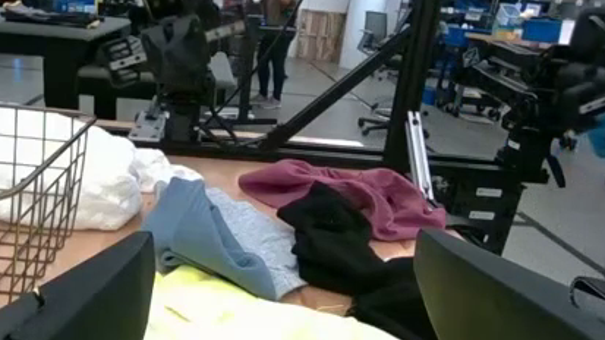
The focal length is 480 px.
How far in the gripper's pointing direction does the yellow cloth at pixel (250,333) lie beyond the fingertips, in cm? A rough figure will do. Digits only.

15

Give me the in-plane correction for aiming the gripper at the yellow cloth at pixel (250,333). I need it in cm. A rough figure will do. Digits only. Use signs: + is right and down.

[+0, +15]

